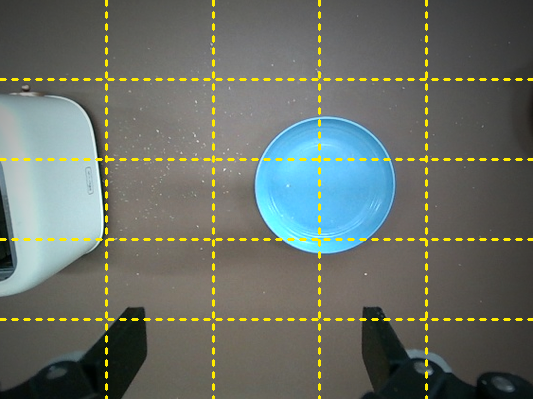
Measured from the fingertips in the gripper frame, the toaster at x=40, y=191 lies 9.8 inches left, 1.0 inches up and 9.2 inches forward.
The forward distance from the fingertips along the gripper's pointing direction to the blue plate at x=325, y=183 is 14.8 inches.
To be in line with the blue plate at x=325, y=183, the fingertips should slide 3.0 inches right.
